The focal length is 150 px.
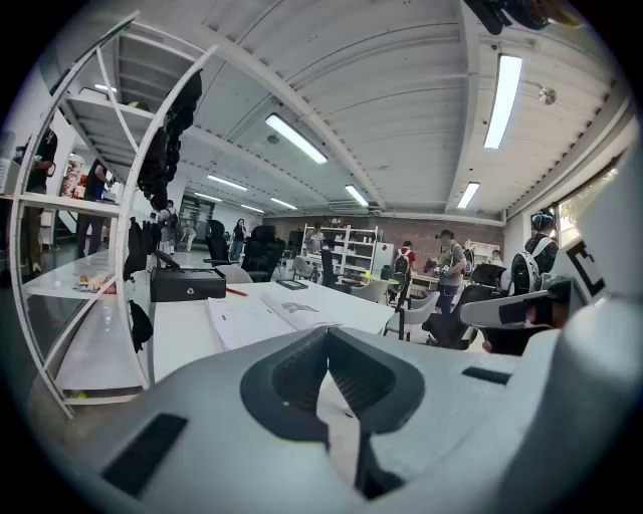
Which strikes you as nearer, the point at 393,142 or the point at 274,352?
the point at 274,352

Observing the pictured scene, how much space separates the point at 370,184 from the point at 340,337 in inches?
152.30

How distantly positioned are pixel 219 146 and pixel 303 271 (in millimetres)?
3010

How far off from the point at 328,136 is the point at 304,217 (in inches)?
132.36

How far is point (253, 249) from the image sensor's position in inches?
56.34

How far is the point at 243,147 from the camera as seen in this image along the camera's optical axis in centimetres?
250.6

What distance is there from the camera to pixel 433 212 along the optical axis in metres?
3.98

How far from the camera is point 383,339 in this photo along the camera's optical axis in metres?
0.08

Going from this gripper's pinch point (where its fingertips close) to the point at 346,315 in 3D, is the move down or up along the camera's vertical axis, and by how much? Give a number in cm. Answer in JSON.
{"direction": "down", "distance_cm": 17.1}

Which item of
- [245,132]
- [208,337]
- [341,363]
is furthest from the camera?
[245,132]

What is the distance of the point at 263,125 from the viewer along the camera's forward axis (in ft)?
6.35

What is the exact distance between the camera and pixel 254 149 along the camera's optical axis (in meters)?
2.60

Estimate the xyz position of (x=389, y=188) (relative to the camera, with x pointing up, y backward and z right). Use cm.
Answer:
(165.1, -350.5, 166.6)

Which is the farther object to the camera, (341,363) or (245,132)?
(245,132)

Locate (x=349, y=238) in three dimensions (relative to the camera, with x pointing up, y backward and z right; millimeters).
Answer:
(474, -4816, 819)

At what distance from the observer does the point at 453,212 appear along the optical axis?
11.799ft

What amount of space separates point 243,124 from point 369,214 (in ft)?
13.26

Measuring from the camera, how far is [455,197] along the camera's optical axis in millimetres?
2844

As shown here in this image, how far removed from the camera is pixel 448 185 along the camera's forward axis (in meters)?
2.61

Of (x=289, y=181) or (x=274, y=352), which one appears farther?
(x=289, y=181)

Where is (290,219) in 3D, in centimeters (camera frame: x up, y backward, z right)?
(118.3, -515.8, -114.5)

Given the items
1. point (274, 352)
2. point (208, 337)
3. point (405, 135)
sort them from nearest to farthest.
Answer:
1. point (274, 352)
2. point (208, 337)
3. point (405, 135)

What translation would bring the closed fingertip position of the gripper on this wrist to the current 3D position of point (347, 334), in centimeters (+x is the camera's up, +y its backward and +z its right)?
(0.2, 2.2, 0.7)

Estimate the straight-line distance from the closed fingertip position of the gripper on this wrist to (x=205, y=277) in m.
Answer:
0.49

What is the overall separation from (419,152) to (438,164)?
49.5 cm

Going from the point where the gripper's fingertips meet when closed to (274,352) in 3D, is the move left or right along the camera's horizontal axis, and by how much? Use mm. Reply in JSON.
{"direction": "left", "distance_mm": 32}

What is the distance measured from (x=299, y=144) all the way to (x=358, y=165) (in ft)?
4.39
